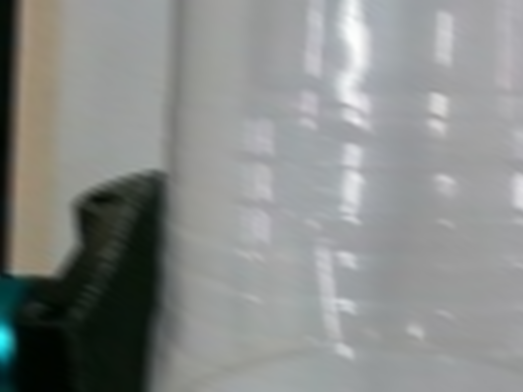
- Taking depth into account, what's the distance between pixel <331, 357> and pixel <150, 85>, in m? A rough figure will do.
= 0.13
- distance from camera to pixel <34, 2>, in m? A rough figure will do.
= 0.21
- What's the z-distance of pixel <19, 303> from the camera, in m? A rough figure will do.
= 0.08
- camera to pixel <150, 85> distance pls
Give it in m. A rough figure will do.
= 0.20
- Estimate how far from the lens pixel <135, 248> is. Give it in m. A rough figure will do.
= 0.09
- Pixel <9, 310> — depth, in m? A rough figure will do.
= 0.08
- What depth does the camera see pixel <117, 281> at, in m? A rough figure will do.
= 0.09
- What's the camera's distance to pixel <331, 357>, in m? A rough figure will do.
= 0.09
